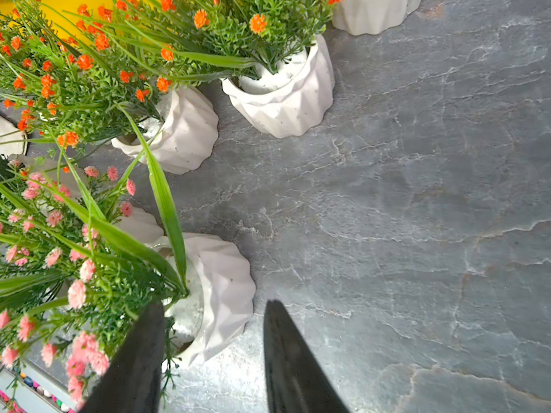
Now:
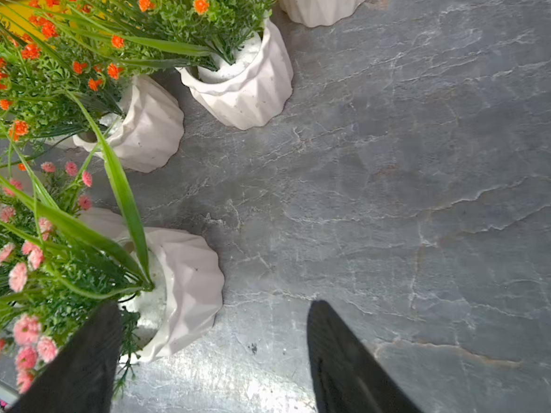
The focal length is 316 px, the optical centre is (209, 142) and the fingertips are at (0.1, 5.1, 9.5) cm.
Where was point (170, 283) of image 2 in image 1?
[207, 293]
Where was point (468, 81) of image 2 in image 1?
[528, 102]
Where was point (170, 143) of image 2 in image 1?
[205, 147]
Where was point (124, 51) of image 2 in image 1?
[173, 64]
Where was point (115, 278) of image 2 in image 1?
[156, 286]
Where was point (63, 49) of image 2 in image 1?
[112, 58]
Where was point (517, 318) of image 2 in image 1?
out of view
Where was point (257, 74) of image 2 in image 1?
[301, 86]
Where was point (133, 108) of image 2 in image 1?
[172, 114]
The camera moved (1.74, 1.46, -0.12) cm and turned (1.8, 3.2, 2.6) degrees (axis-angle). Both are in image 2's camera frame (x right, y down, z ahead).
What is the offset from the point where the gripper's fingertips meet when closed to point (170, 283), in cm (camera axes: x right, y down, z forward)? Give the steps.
Match in image 1: (207, 293)
Lens distortion: small
With the camera's turn undone = (207, 293) rotated by (-1.8, -3.2, -2.6) degrees = (196, 306)
Parallax in x = 196 - 170 = 26 px
Pixels from centre = 196 - 209 = -13 px
Depth = (focal length × move right - pixels from centre × move ahead) / parallax = (316 × 1.74 - (-13) × (-0.12)) / 26 = (549.84 - 1.56) / 26 = 548.28 / 26 = 21.1 cm
Right of the camera ≈ -2.6 cm
Down from the camera ≈ 8.8 cm
From the fingertips = (right, down, depth) - fingertips = (-2.6, 8.8, 21.1) - (0.1, 5.1, 9.5) = (-2.7, 3.7, 11.6) cm
If I closed now, would that point be between the fingertips? no
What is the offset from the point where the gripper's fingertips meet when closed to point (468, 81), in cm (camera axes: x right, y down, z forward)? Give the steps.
Match in image 1: (528, 102)
Lens distortion: small
With the camera's turn undone = (528, 102) rotated by (-1.8, -3.2, -2.6) degrees = (491, 101)
Parallax in x = 491 - 468 = 23 px
Pixels from centre = 491 - 209 = 282 px
Depth = (focal length × move right - pixels from centre × move ahead) / parallax = (316 × 1.74 - 282 × (-0.12)) / 23 = (549.84 - (-33.84)) / 23 = 583.68 / 23 = 25.4 cm
Right of the camera ≈ 20.8 cm
Down from the camera ≈ -4.6 cm
From the fingertips = (right, down, depth) - fingertips = (20.8, -4.6, 25.4) - (0.1, 5.1, 9.5) = (20.7, -9.7, 15.9) cm
If I closed now, would that point be between the fingertips? no
